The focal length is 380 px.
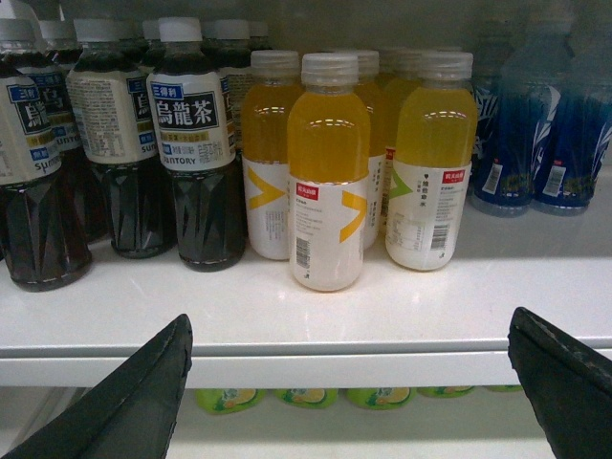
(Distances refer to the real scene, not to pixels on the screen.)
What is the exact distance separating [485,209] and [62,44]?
48.5 centimetres

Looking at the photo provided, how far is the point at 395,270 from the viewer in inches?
13.99

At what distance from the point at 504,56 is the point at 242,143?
326mm

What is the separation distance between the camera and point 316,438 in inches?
18.60

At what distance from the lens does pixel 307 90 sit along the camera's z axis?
271 millimetres

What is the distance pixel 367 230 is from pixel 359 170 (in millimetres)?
91

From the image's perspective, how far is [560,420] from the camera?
0.079 m

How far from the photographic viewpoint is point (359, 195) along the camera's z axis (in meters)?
0.294

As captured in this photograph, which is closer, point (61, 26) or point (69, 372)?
point (69, 372)

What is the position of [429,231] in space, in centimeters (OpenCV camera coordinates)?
(10.2, -0.6, 33.5)

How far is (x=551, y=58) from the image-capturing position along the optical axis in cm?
41.2

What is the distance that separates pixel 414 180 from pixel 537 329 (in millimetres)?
241

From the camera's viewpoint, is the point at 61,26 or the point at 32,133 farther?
the point at 61,26

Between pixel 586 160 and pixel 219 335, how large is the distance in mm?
444

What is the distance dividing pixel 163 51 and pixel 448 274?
0.306 m

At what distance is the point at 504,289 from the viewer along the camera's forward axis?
0.330 metres

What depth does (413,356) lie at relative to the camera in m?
0.281

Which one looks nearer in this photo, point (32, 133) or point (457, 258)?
point (32, 133)

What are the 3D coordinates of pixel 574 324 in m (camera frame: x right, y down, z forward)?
(0.203, 0.067, 0.296)

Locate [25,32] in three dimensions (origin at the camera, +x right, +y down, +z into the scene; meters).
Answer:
(-0.239, -0.171, 0.315)

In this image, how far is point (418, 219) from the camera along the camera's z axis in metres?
0.330
